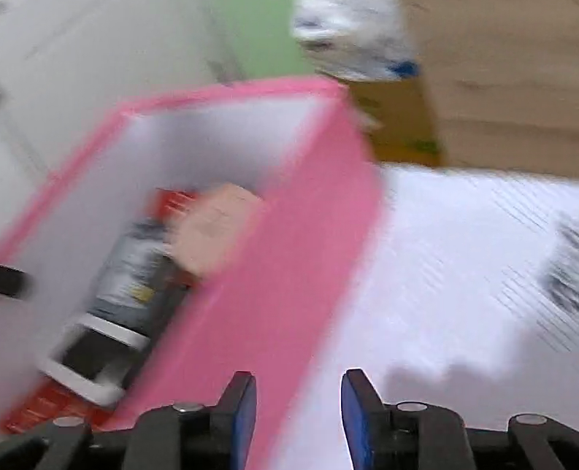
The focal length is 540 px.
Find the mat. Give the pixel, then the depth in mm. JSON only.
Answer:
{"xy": [523, 378], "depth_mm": 256}

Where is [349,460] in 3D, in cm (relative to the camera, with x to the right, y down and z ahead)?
(3.0, 11.4, 25.6)

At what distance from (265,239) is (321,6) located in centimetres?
124.4

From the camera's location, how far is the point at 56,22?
1335 millimetres

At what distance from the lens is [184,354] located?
8.78 inches

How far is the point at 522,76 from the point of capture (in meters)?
1.07

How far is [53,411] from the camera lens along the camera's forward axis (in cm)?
33.8

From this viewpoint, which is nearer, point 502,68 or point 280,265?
point 280,265

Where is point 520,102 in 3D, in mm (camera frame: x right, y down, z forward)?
(521, -305, 1124)

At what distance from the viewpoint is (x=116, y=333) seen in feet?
1.19

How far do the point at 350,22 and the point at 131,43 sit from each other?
0.69 meters

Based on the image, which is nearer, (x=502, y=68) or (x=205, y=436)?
(x=205, y=436)

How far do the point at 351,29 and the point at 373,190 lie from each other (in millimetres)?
1073

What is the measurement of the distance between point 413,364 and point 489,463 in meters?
0.21

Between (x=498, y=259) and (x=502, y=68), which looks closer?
(x=498, y=259)

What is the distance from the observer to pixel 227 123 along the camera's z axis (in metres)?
0.38

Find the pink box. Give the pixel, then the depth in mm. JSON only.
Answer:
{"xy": [304, 232], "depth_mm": 294}

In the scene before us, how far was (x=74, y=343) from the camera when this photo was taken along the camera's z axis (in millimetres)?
373

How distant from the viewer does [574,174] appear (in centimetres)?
117.7
